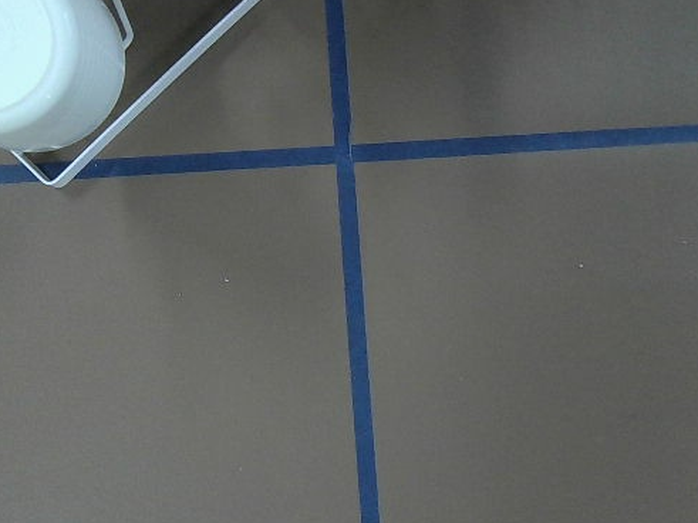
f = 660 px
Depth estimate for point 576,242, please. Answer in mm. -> 370 mm
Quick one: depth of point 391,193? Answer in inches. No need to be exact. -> 14 in
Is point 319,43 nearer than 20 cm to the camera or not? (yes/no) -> No
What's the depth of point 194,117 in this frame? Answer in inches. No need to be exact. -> 14 in
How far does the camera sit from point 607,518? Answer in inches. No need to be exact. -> 15 in
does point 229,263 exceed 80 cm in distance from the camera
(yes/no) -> No
